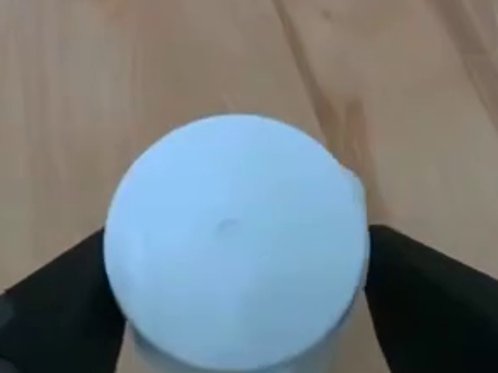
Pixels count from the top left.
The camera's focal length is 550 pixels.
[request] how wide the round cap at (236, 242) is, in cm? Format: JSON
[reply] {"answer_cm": 3.9}
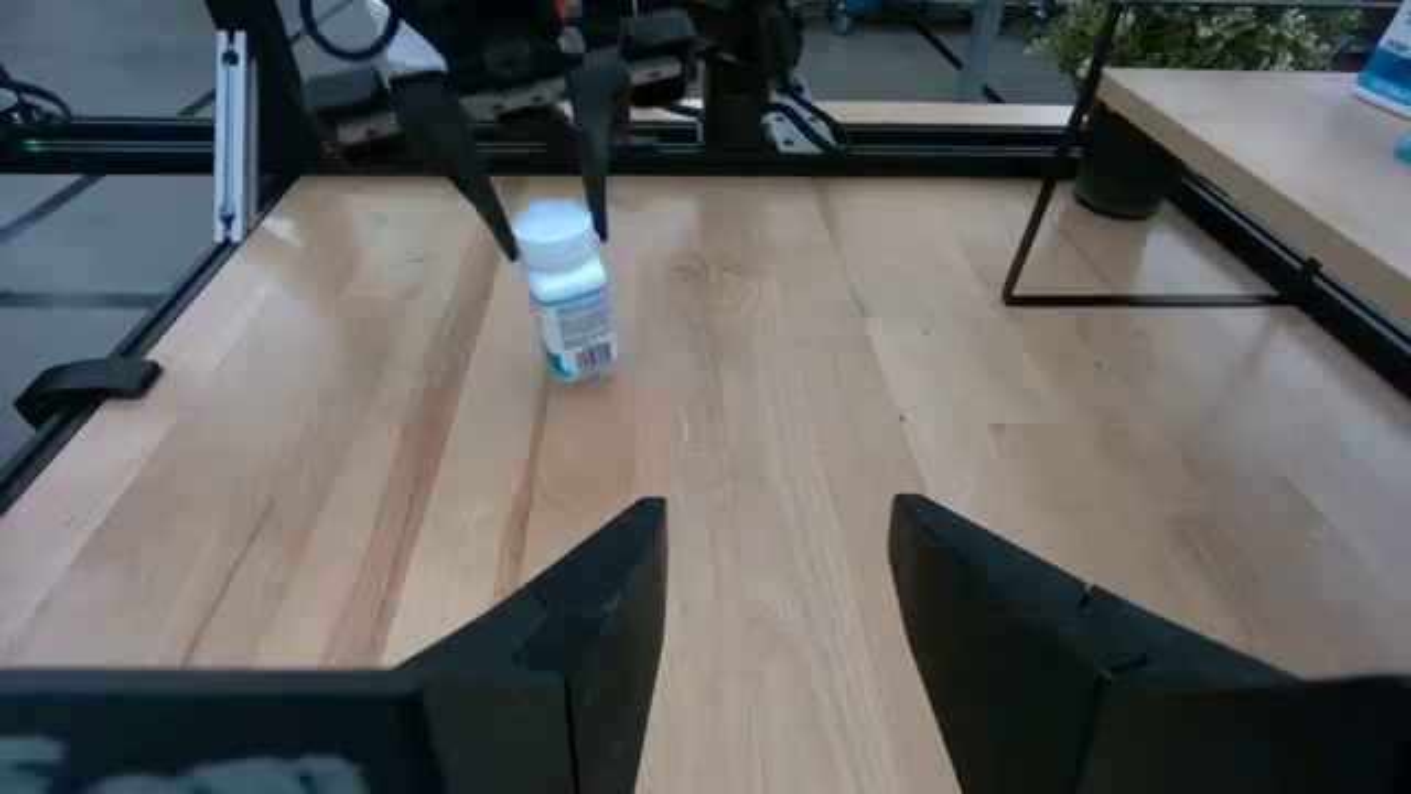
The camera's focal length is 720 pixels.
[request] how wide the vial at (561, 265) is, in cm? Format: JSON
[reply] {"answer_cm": 3.8}
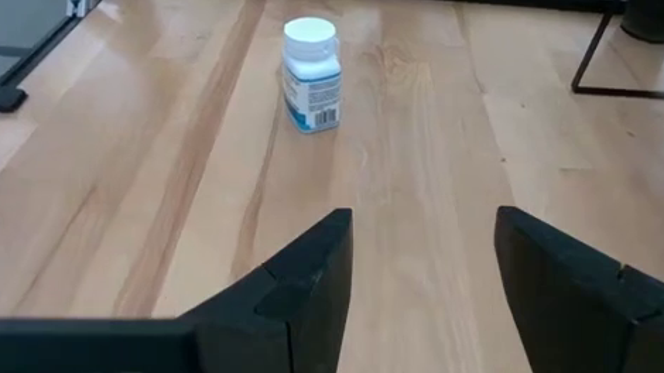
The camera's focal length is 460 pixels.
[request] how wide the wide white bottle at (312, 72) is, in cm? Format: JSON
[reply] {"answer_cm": 4.5}
